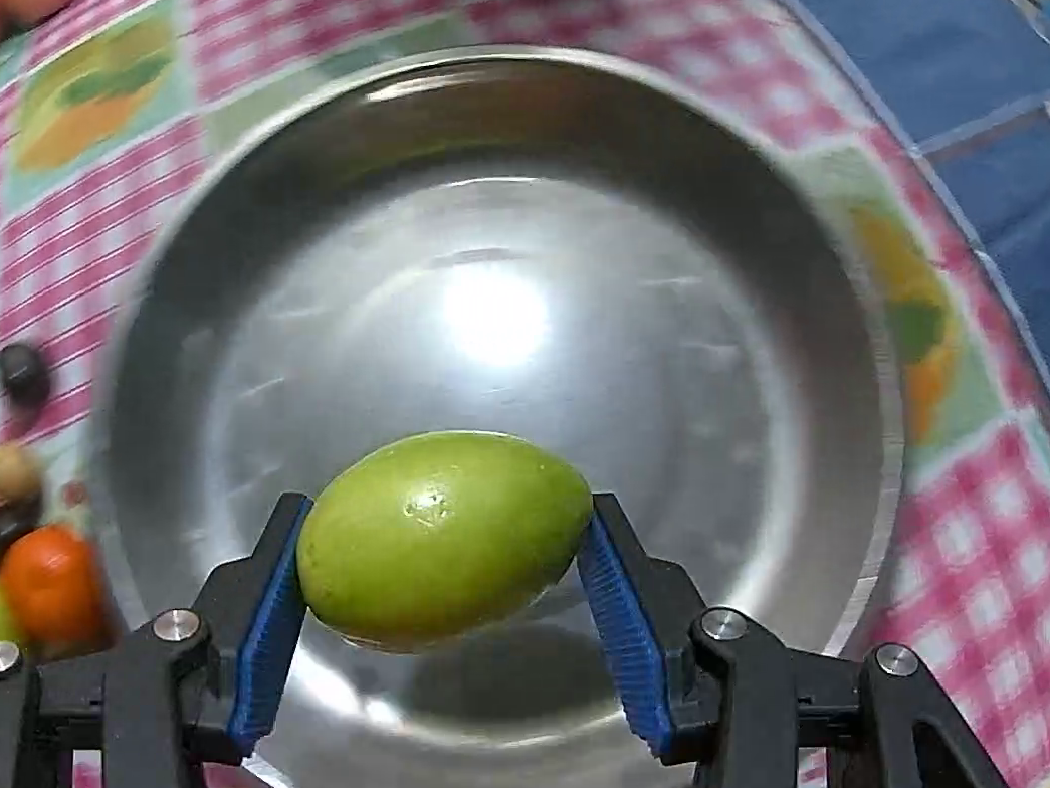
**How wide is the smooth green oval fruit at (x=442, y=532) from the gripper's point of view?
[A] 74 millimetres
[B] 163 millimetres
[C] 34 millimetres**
[C]

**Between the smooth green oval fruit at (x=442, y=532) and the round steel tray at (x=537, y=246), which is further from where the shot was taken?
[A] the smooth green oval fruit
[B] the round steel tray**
[B]

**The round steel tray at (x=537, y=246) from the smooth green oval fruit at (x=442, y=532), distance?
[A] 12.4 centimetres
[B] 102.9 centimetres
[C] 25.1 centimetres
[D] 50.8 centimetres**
[A]

